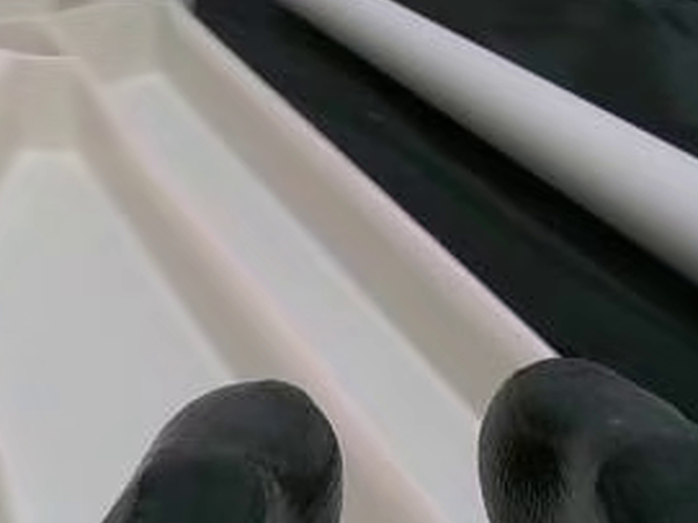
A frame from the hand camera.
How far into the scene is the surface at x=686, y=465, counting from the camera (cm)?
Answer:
7.3 centimeters
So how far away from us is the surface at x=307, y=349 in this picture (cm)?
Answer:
25.3 centimeters
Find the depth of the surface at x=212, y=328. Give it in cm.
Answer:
26.0 centimeters
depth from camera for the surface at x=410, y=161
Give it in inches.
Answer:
14.7 inches
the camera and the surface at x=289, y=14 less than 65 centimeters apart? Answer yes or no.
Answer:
Yes
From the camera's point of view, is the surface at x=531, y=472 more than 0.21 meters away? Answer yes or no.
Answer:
No
